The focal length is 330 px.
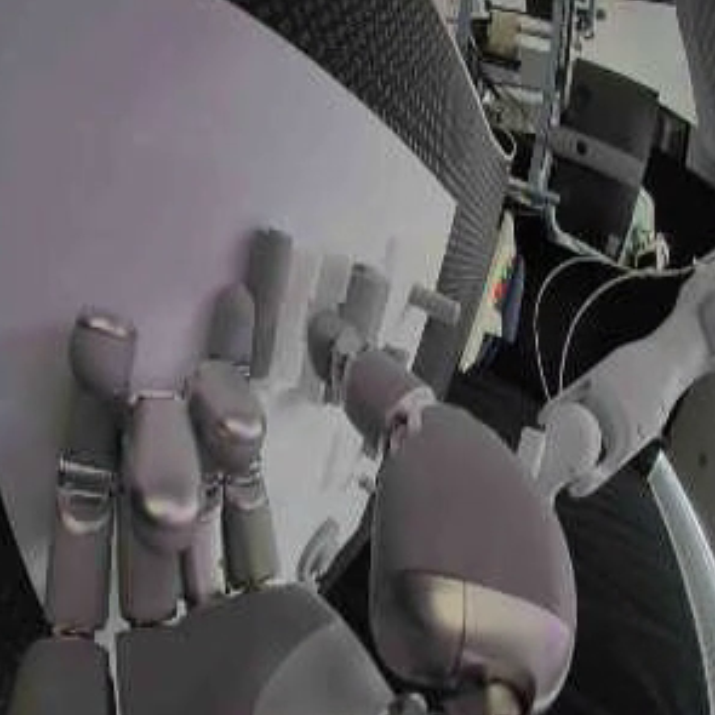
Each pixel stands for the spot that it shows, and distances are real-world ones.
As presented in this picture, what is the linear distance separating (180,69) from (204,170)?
0.094 ft

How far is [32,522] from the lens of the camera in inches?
2.56

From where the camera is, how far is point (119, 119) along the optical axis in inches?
2.55

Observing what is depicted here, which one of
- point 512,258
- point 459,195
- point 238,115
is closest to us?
point 238,115

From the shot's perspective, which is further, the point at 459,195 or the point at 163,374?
the point at 459,195

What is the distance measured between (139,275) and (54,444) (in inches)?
2.09

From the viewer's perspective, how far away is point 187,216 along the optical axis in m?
0.095

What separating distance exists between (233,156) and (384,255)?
139mm

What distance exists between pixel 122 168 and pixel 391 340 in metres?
0.231

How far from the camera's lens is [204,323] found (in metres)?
0.114

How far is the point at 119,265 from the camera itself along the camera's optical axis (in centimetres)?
7.8

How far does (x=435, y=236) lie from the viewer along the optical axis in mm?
317

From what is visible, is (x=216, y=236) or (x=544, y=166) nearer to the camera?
(x=216, y=236)

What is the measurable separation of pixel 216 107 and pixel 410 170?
0.166 meters

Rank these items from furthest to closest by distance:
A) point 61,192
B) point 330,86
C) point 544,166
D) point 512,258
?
point 512,258 → point 544,166 → point 330,86 → point 61,192

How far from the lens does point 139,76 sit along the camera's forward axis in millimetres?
65

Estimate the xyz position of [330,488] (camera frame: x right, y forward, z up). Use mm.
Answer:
(-23, 295, -98)

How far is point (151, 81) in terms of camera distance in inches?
2.71

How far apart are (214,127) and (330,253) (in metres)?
0.087

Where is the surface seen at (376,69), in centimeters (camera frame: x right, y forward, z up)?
(1.7, 16.1, 13.0)

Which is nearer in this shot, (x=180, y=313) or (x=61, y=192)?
(x=61, y=192)

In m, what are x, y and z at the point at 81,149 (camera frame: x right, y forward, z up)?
(-0.068, 0.058, 0.047)

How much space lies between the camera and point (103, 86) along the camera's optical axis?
0.057 meters
